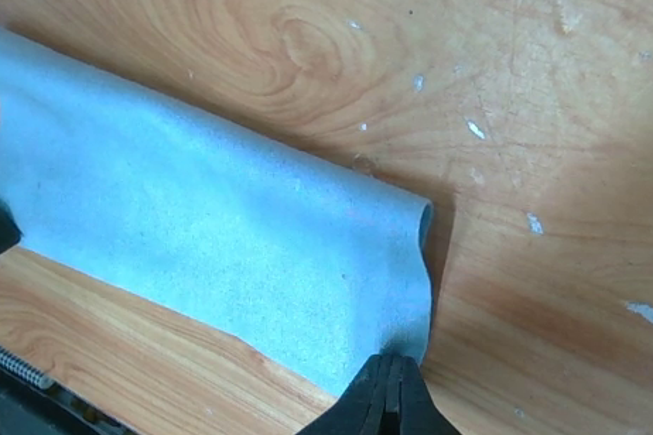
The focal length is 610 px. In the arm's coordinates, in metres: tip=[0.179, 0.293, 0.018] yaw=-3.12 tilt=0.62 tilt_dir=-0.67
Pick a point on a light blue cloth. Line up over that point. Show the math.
Light blue cloth: pixel (253, 236)
Where the gripper would land: (400, 365)
Gap right in the picture: about -0.039 m
Gap up in the picture: about 0.029 m
Picture right, in the arm's axes = (cos(yaw), sin(yaw)) = (cos(-3.12), sin(-3.12)) = (-1.000, -0.022)
Picture up, in the arm's axes = (-sin(yaw), cos(yaw)) = (0.022, -1.000)
Move = gap right * picture right + gap up * picture up = -0.039 * (-1.000, -0.022) + 0.029 * (0.022, -1.000) = (0.040, -0.028) m
Target = tip + move = (0.179, 0.293) + (0.040, -0.028) = (0.219, 0.265) m
Distance to move = sqrt(0.040^2 + (-0.028)^2) = 0.049 m
Lined up already (within 0.02 m)? 0.049 >= 0.02, so no
